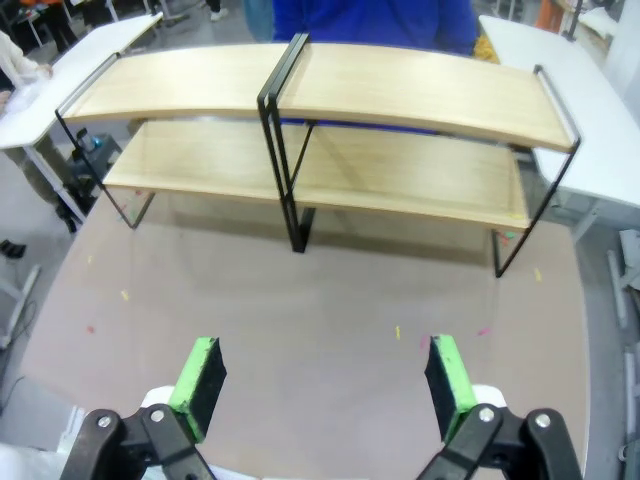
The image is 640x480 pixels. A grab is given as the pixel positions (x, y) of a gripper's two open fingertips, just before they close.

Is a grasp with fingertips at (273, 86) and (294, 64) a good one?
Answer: No

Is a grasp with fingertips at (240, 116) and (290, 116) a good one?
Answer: No

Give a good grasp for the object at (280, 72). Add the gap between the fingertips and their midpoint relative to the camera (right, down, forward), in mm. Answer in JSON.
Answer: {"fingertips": [[267, 64], [306, 80]], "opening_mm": 83, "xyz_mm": [-48, -249, 470]}

